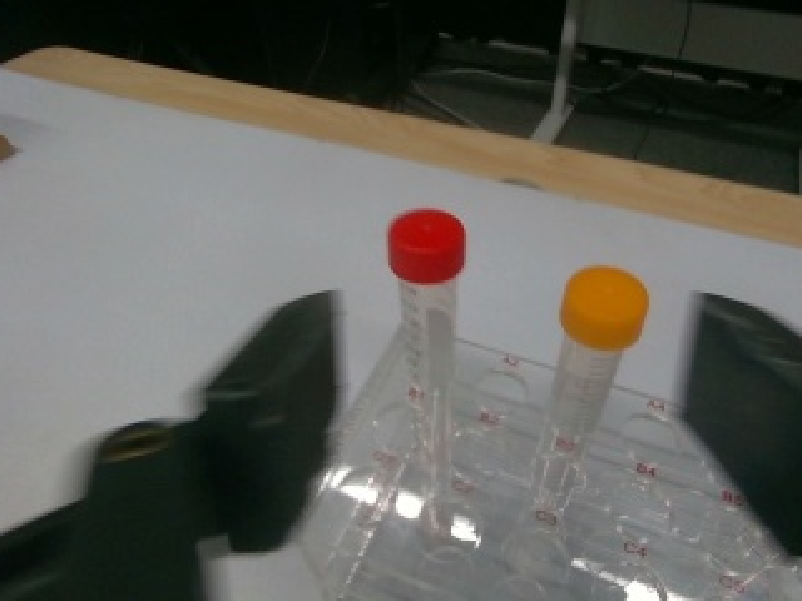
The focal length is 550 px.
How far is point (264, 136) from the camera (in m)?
0.419
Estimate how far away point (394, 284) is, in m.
0.308
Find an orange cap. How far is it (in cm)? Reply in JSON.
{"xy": [605, 301], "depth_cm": 13.2}
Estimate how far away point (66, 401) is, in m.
0.249
